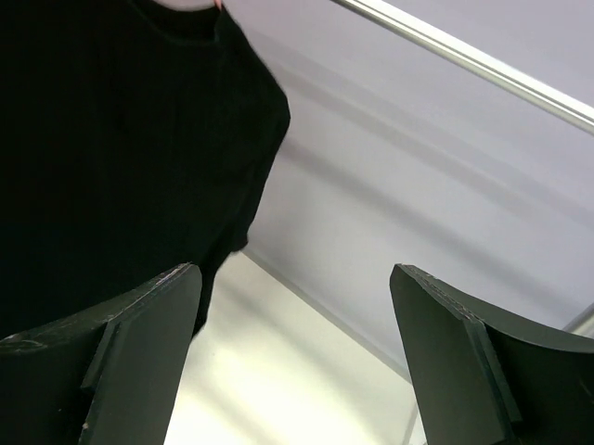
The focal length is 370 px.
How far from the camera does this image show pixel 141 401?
96mm

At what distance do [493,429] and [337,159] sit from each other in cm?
57.3

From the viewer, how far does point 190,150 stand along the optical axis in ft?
1.274

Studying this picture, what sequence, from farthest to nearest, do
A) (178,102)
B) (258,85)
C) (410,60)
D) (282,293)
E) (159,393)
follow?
(282,293)
(410,60)
(258,85)
(178,102)
(159,393)

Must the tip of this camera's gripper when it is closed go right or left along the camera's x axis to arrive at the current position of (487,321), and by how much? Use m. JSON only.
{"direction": "right", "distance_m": 0.044}

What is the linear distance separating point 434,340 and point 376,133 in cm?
51.0

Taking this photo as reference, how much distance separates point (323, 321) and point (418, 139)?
1.269ft

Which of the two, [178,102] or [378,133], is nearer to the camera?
[178,102]

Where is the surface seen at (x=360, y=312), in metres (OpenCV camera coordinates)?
(0.133, 0.183, 0.727)

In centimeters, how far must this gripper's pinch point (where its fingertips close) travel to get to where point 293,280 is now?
64.3

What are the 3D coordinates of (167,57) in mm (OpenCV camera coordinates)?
(-115, -149, 330)

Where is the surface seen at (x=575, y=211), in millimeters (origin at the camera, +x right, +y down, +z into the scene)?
(371, -12, 475)

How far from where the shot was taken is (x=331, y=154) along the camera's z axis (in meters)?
0.627

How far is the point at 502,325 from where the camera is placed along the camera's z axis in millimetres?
79

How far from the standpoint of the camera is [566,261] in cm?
50.5

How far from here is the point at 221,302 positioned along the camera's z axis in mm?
666

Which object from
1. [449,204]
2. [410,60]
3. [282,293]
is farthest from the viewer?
[282,293]

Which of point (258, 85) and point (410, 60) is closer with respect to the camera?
point (258, 85)

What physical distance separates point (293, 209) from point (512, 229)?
370 mm

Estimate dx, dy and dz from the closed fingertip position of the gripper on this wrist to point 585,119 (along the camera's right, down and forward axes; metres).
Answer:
(0.228, -0.101, 0.134)

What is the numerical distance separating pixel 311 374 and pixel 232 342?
0.477 feet

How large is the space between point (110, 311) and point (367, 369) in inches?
25.91

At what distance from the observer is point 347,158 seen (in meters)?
0.616

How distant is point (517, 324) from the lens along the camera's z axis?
8.0cm

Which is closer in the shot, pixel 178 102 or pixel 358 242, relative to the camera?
pixel 178 102

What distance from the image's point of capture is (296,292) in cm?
76.2

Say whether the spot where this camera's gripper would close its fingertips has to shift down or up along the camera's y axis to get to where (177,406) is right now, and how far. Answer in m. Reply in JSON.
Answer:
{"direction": "down", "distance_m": 0.240}
